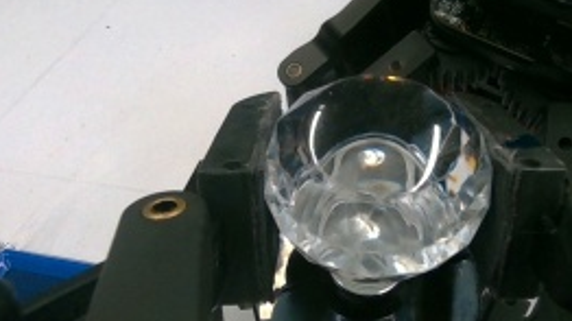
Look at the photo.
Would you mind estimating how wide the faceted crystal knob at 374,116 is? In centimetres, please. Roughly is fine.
4cm
